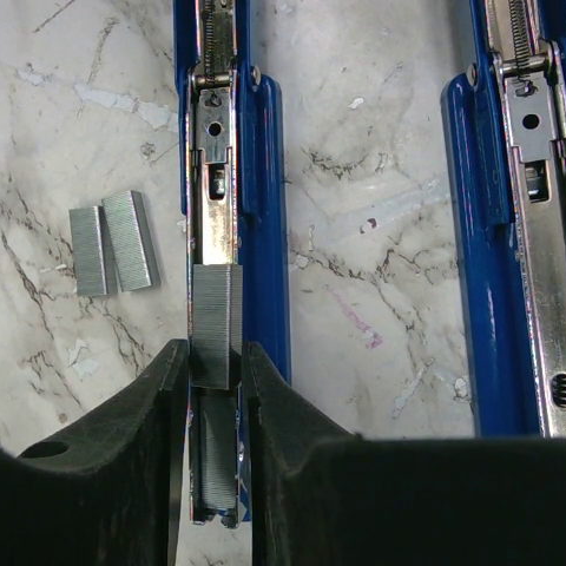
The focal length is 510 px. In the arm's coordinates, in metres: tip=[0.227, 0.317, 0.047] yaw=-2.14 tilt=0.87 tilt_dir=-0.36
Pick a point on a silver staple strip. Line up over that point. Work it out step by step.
Silver staple strip: pixel (217, 280)
Spot straight below the gripper: (218, 350)
Offset right in the picture ≈ -0.001 m
Offset up in the picture ≈ 0.021 m
Picture right, in the arm's axes = (cos(yaw), sin(yaw)) = (cos(-2.14), sin(-2.14)) = (-0.539, -0.842)
Picture up, in the arm's axes = (-sin(yaw), cos(yaw)) = (0.842, -0.539)
Move = offset right × picture right + offset up × picture up = -0.001 × (-0.539, -0.842) + 0.021 × (0.842, -0.539) = (0.018, -0.010) m
New position = tip + move = (0.227, 0.317) + (0.018, -0.010) = (0.245, 0.307) m
Distance to move = √(0.018² + (-0.010)²) = 0.021 m
Lined up before the move (within 0.02 m)? 0.021 ≥ 0.02, so no
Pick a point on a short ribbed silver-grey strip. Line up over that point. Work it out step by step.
Short ribbed silver-grey strip: pixel (124, 205)
Spot straight below the gripper: (218, 350)
Offset right in the picture ≈ -0.042 m
Offset up in the picture ≈ 0.047 m
Picture right, in the arm's axes = (cos(yaw), sin(yaw)) = (cos(-2.14), sin(-2.14)) = (-0.539, -0.842)
Picture up, in the arm's axes = (-sin(yaw), cos(yaw)) = (0.842, -0.539)
Move = offset right × picture right + offset up × picture up = -0.042 × (-0.539, -0.842) + 0.047 × (0.842, -0.539) = (0.062, 0.010) m
New position = tip + move = (0.227, 0.317) + (0.062, 0.010) = (0.289, 0.327) m
Distance to move = √(0.062² + 0.010²) = 0.063 m
Lined up before the move (within 0.02 m)? 0.063 ≥ 0.02, so no
